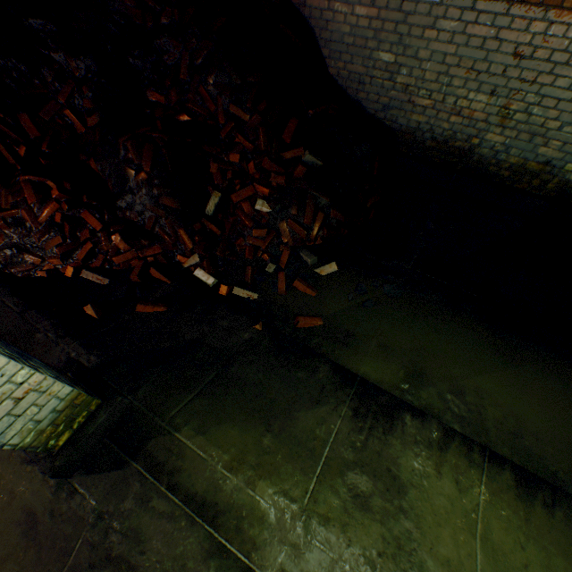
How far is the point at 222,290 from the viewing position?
11.6 ft

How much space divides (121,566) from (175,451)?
2.29 feet

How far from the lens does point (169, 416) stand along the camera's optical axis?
7.88 feet

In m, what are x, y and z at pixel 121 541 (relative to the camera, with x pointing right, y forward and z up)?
(-1.13, 1.96, -1.75)

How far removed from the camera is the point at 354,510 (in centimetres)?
216

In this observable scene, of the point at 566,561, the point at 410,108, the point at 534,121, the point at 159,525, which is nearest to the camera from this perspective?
the point at 159,525

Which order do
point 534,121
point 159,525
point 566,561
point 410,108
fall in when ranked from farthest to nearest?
point 410,108, point 534,121, point 566,561, point 159,525

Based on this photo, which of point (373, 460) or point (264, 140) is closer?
point (373, 460)

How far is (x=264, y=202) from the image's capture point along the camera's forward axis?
3.79 meters

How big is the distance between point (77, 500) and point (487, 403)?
3702 millimetres

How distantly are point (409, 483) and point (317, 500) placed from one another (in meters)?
0.83

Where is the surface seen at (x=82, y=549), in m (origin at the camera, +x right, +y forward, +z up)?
(-1.43, 2.01, -1.85)

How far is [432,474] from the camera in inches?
96.6

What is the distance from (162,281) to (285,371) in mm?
1925

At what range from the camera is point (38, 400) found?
174cm

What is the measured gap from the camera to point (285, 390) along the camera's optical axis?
2.83 metres

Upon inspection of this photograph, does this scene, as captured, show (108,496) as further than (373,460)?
No

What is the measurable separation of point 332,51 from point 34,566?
19.3 ft

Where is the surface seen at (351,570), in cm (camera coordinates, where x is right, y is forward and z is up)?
(43, 189, -188)

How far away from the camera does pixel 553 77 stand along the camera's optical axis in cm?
288

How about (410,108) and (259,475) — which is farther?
(410,108)

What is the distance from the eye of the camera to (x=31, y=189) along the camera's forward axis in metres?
3.29

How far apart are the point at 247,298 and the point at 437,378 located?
7.61 feet
